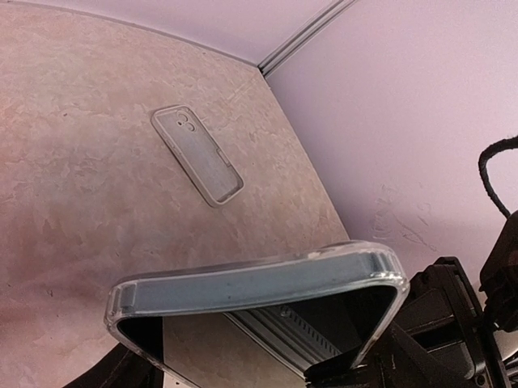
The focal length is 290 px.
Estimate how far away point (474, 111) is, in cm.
46.6
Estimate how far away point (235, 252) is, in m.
0.34
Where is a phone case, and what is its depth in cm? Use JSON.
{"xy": [204, 161], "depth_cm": 38.1}
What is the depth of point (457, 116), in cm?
49.1
